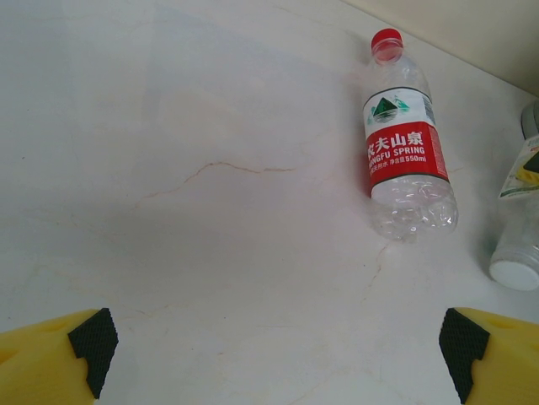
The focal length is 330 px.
After a vertical cut through the gripper's center, which piece, left or right, should I keep to get rid of the barcode? Left
Would a block dropped immediately to the image-left of the white cap at (x=514, y=274) crowd the space between the white cap at (x=514, y=274) and the barcode? Yes
Poking the bottle at (x=413, y=196) so it moves away from the image's vertical centre line: right or left side? Left
If the white cap at (x=514, y=274) slid into the bottle at (x=413, y=196), which way would the bottle at (x=413, y=196) get knocked from the camera's view, right or left? Left
If a loop walks image rows from top to bottom, which of the white cap at (x=514, y=274) or the barcode does it hit last? The white cap
